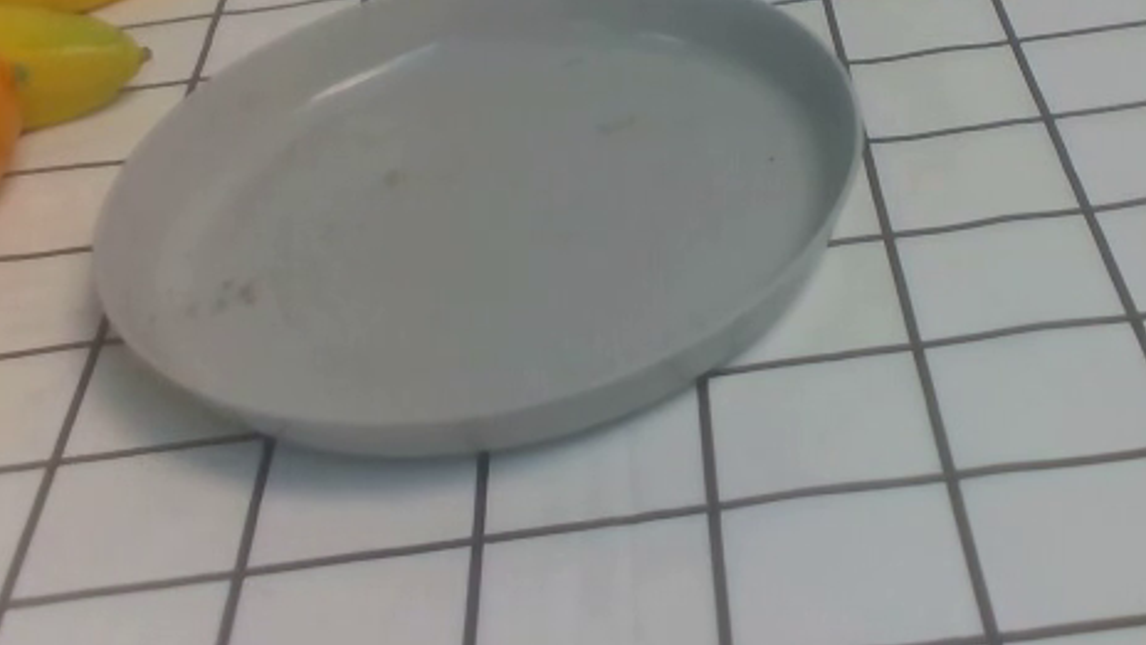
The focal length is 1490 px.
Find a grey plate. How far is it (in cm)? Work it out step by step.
Position in the image: (480, 213)
Opposite edges: (100, 290), (858, 138)
Size in pixels = sqrt((858 - 100)^2 + (290 - 138)^2) = 773 px
Actual size ≈ 18.7 cm
Distance from the camera = focal length * actual size / size in pixels = 1490 * 18.7 / 773 = 36.0 cm
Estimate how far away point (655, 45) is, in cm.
44.0
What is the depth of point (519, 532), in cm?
30.7
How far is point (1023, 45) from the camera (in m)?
0.427
